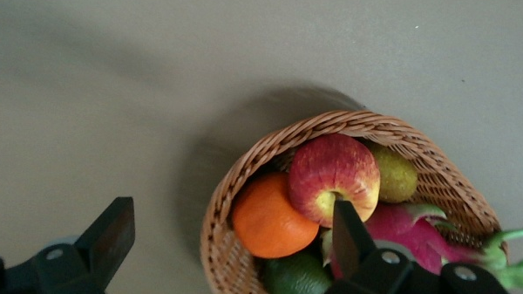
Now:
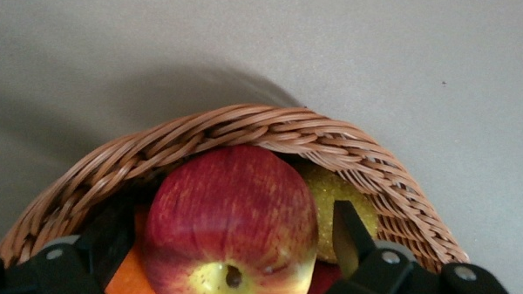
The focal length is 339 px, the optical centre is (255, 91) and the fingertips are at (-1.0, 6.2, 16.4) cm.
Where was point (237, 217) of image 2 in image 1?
[339, 167]
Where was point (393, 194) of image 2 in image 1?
[426, 158]
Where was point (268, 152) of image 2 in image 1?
[347, 136]
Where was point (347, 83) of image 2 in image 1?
[391, 88]
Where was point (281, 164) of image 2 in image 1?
[356, 142]
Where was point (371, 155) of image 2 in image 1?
[409, 134]
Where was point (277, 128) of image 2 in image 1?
[351, 123]
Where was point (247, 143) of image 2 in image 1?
[336, 132]
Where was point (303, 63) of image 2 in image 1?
[361, 78]
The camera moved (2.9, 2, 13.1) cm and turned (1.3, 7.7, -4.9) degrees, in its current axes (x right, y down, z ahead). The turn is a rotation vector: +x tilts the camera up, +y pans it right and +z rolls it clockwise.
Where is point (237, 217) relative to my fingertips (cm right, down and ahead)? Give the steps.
In image 1: (339, 167)
Lens distortion: small
With the camera's turn undone = (339, 167) rotated by (-1.3, -7.7, 4.9) degrees = (285, 178)
Parallax in x = 285 − 237 = 48 px
Pixels from centre = 285 − 255 = 30 px
Depth = (focal length × move right − pixels from centre × move ahead) / parallax = (339 × 2.9 − 30 × 13.1) / 48 = (983.1 − 393) / 48 = 590.1 / 48 = 12.3 cm
Right of the camera = (x − centre x) × depth / focal length = (237 − 255) × 12.3 / 339 = -0.7 cm
Down from the camera = (y − centre y) × depth / focal length = (217 − 91) × 12.3 / 339 = 4.6 cm
From the fingertips = (right, down, depth) − fingertips = (-0.7, 4.6, 12.3) − (-1.0, 6.2, 16.4) = (0.3, -1.6, -4.1) cm
Between the fingers? no
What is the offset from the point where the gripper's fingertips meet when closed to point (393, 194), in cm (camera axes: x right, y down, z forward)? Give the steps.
In image 1: (426, 158)
Lens distortion: small
With the camera's turn undone = (426, 158) rotated by (-1.3, -7.7, 4.9) degrees = (367, 174)
Parallax in x = 367 − 393 = -26 px
Pixels from centre = 367 − 255 = 112 px
Depth = (focal length × move right − pixels from centre × move ahead) / parallax = (339 × 2.9 − 112 × 13.1) / (-26) = (983.1 − 1467.2) / (-26) = -484.1 / (-26) = 18.6 cm
Right of the camera = (x − centre x) × depth / focal length = (393 − 255) × 18.6 / 339 = 7.6 cm
Down from the camera = (y − centre y) × depth / focal length = (194 − 91) × 18.6 / 339 = 5.7 cm
From the fingertips = (right, down, depth) − fingertips = (7.6, 5.7, 18.6) − (-1.0, 6.2, 16.4) = (8.6, -0.5, 2.2) cm
Between the fingers? no
